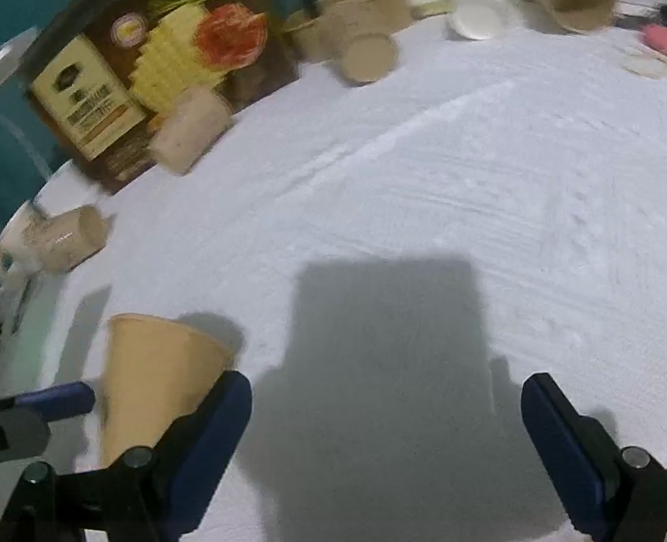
pixel (501, 480) depth value:
12.3 centimeters
pixel (424, 174) camera distance:
23.6 centimeters
sensor-to-pixel (433, 140) distance:
25.2 centimeters
estimated 3D distance, pixel (525, 318) to pixel (512, 400):
3.7 centimeters
closer to viewer pixel (512, 400) vs pixel (626, 109):
pixel (512, 400)
depth to pixel (98, 260):
41.0 centimeters
range pixel (424, 174) to pixel (433, 140):
3.4 centimeters
